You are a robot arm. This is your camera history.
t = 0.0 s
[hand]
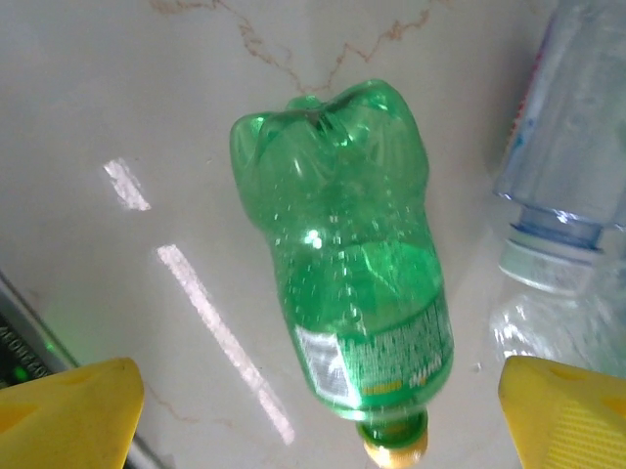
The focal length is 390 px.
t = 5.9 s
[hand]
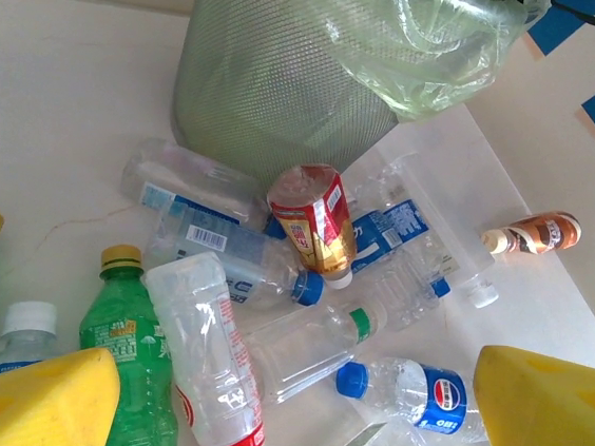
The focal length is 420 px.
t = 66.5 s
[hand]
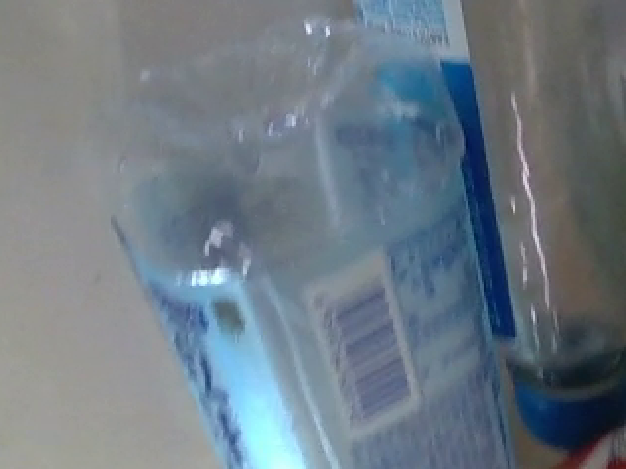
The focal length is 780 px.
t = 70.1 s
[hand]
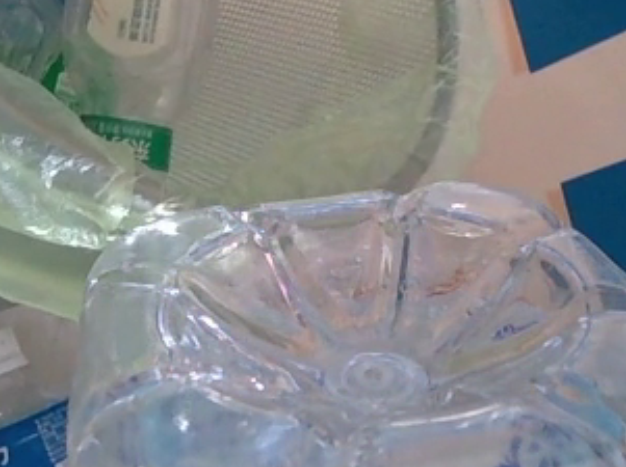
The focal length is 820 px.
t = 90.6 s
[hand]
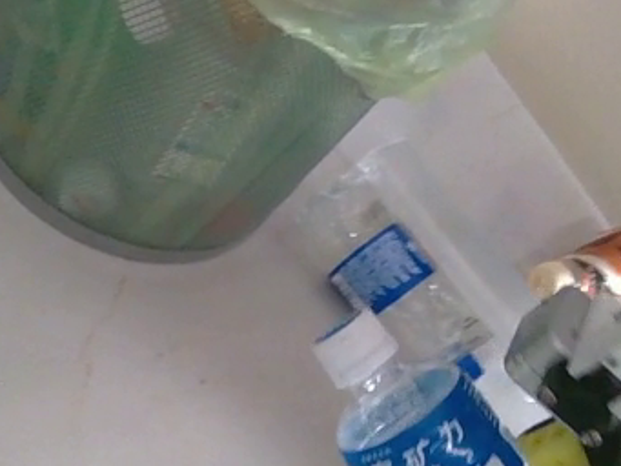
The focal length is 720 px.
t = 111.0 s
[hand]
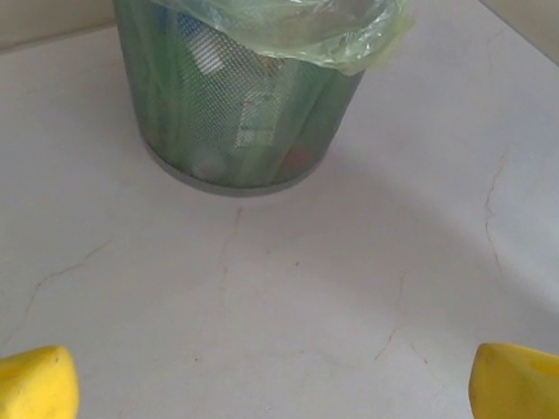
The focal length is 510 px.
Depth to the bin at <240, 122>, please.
39.5 cm.
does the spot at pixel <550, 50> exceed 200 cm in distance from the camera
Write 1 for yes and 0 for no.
0
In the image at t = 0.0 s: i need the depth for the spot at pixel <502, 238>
17.8 cm.
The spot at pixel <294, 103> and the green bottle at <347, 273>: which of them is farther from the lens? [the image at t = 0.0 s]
The spot at pixel <294, 103>.
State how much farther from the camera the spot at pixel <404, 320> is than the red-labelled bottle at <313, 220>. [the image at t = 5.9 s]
8.3 cm.
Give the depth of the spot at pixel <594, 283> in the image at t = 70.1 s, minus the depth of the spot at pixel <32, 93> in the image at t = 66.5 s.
-6.6 cm.
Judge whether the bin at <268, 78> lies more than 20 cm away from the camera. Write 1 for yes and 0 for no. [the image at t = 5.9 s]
1
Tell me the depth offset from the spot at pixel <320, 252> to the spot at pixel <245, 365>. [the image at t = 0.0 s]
6.4 cm.
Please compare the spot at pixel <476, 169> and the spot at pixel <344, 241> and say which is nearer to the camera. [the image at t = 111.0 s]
The spot at pixel <344, 241>.
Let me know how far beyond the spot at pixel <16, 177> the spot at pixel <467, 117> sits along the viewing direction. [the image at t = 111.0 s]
13.9 cm.
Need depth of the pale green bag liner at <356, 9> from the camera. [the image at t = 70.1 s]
34.2 cm.
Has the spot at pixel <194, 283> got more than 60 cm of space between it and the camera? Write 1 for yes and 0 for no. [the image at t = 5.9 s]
0
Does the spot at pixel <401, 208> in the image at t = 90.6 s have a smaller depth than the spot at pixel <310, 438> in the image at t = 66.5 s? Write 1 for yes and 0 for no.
0
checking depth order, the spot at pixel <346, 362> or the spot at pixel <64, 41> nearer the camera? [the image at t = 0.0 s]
The spot at pixel <346, 362>.
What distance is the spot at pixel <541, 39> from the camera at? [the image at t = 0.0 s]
15.8 cm.
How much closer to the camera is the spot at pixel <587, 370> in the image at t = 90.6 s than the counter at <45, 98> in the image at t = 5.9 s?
15.6 cm.
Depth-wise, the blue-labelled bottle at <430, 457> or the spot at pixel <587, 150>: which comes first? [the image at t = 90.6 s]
The blue-labelled bottle at <430, 457>.
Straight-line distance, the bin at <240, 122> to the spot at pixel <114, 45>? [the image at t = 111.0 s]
28.6 cm.
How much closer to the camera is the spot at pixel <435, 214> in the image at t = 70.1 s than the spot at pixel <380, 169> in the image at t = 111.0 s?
45.3 cm.
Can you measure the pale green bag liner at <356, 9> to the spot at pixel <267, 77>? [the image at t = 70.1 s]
5.3 cm.
